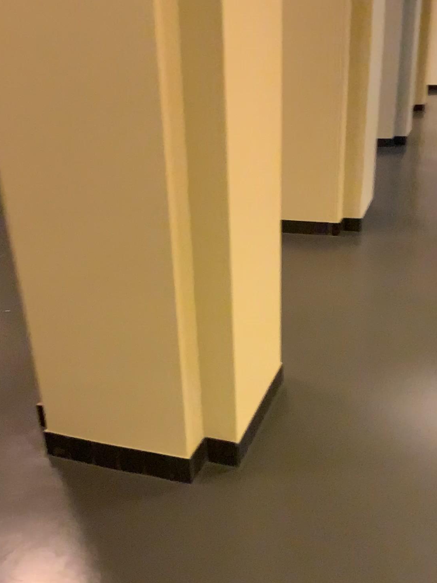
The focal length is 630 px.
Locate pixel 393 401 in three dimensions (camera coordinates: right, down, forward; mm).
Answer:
(676, 425, 2443)

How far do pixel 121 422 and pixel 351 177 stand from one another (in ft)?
9.16

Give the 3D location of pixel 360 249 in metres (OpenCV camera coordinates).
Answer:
(0.92, -0.27, 4.11)

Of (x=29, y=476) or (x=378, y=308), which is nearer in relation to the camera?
(x=29, y=476)

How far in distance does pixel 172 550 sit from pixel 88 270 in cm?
85

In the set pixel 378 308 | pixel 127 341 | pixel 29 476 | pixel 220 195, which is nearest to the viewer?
pixel 220 195

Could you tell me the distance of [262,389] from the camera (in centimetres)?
226

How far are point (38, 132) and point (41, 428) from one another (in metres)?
1.11

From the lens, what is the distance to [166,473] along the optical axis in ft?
6.85

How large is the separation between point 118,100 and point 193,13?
0.29m

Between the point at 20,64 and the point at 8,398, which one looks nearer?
the point at 20,64

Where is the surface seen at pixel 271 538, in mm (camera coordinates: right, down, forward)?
(152, 715, 1815)

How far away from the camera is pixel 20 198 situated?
74.3 inches

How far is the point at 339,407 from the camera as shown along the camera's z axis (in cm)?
242

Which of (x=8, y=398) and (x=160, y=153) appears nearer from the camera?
(x=160, y=153)

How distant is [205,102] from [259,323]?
0.81 metres

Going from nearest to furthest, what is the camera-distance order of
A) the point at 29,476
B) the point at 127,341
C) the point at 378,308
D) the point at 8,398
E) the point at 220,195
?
the point at 220,195
the point at 127,341
the point at 29,476
the point at 8,398
the point at 378,308

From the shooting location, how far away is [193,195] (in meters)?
1.76

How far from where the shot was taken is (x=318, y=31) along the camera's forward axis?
3920 mm

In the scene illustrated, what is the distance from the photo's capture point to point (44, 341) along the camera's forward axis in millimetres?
2067

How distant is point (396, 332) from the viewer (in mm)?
2983

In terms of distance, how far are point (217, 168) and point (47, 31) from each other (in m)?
0.57

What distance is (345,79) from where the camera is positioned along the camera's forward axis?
405 cm
